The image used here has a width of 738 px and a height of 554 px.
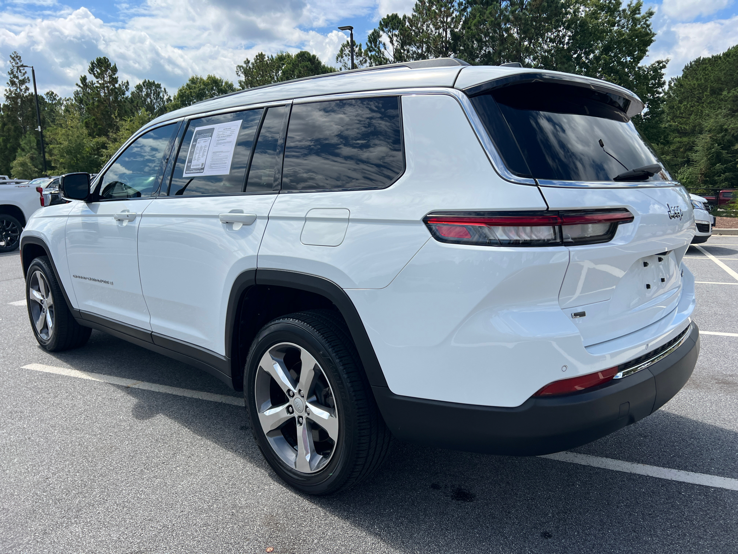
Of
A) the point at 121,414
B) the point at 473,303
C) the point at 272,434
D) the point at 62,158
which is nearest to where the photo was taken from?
the point at 473,303

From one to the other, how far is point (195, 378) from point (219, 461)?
1444mm

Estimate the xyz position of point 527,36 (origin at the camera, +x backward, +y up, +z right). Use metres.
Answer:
(-31.20, 14.08, 9.27)

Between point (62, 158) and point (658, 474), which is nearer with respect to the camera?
point (658, 474)

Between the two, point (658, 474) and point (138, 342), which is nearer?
point (658, 474)

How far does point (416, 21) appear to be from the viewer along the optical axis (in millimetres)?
33250

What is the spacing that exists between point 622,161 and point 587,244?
0.60 m

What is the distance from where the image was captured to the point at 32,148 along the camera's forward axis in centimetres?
6962

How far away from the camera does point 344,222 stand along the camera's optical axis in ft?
7.37

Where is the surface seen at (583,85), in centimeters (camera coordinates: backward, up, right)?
(-229, 82, 92)

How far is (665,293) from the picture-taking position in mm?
2420

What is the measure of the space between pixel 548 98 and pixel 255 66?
224ft

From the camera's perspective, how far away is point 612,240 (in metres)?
2.01

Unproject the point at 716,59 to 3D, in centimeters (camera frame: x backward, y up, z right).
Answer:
(-6359, 2595, 4141)

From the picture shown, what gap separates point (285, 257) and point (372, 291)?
53 cm

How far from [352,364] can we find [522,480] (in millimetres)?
1134

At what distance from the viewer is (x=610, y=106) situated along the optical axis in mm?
2506

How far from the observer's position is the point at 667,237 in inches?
90.0

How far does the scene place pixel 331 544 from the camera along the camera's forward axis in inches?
87.4

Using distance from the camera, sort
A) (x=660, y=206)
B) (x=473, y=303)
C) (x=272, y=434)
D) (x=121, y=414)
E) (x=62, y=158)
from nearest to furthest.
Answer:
(x=473, y=303)
(x=660, y=206)
(x=272, y=434)
(x=121, y=414)
(x=62, y=158)

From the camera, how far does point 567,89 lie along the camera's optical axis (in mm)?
2258

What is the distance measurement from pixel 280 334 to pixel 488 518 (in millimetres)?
1246

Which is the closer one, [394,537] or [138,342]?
[394,537]
